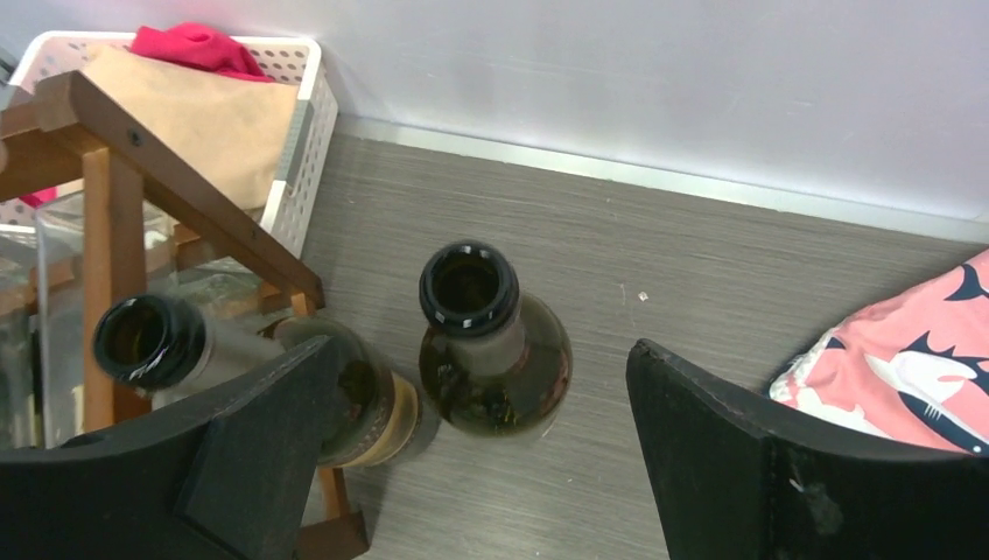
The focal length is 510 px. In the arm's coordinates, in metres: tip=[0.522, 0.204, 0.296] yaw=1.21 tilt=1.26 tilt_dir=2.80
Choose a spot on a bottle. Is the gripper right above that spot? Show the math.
Bottle: pixel (496, 382)
Spot straight below the gripper: (478, 347)
Offset right in the picture ≈ 0.002 m
Offset up in the picture ≈ 0.002 m
Picture right, in the arm's axes = (cos(yaw), sin(yaw)) = (cos(1.21), sin(1.21)) = (0.353, 0.936)
Picture up, in the arm's axes = (-sin(yaw), cos(yaw)) = (-0.936, 0.353)
Move = offset right × picture right + offset up × picture up = 0.002 × (0.353, 0.936) + 0.002 × (-0.936, 0.353) = (-0.001, 0.003) m
New position = tip + move = (0.522, 0.204) + (-0.001, 0.003) = (0.521, 0.207) m
Length of the move = √((-0.001)² + 0.003²) = 0.003 m
Lined up (within 0.02 m)? 0.003 < 0.02, so yes
